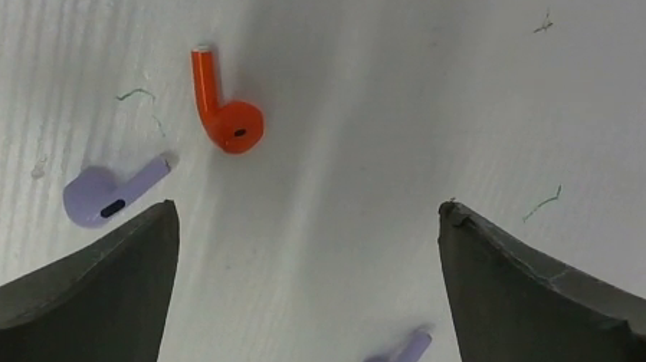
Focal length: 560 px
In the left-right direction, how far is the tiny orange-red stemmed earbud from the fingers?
0.021 metres left
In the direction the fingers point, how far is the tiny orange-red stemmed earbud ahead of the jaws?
approximately 0.026 metres
